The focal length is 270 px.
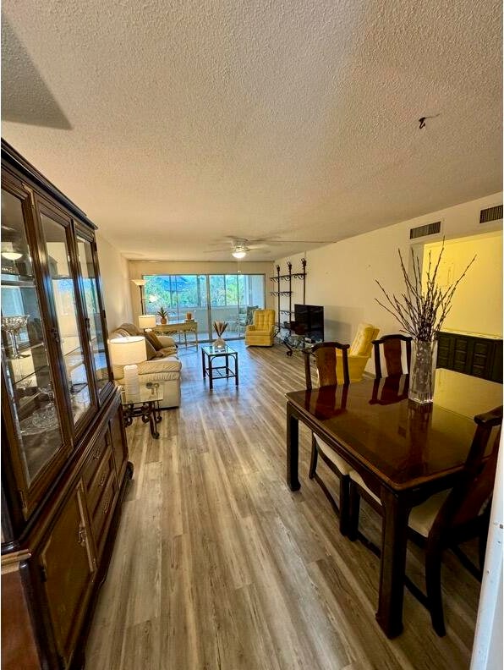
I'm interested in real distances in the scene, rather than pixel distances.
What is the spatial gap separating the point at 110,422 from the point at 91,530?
67 centimetres

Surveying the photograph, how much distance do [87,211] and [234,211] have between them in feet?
5.41

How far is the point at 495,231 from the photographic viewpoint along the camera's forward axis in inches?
117

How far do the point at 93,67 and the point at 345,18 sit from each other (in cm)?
96

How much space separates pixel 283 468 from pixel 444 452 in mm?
1435

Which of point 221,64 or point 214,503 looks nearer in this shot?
point 221,64

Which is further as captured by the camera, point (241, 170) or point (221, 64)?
point (241, 170)

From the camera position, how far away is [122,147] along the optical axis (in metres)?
1.70

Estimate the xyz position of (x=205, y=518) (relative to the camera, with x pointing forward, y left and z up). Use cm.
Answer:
(191, 33, -129)

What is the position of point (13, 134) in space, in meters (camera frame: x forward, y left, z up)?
(1.53, 1.36, 1.14)

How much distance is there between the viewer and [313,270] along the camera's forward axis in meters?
6.43

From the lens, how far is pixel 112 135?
157 centimetres

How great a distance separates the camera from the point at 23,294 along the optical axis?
4.09 feet

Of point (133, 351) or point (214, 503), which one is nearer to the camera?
point (214, 503)

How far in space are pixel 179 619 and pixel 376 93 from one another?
2.70 metres

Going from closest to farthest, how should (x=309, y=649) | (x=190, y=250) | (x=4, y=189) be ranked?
(x=4, y=189), (x=309, y=649), (x=190, y=250)

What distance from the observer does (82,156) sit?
1.82 meters

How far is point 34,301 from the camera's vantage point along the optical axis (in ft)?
3.99

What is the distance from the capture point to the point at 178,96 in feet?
4.13

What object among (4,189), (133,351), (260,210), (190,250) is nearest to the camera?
(4,189)

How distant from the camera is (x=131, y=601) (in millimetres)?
1403

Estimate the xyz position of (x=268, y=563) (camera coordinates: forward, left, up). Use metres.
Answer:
(1.58, -0.10, -1.34)

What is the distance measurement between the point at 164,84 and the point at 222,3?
448 mm
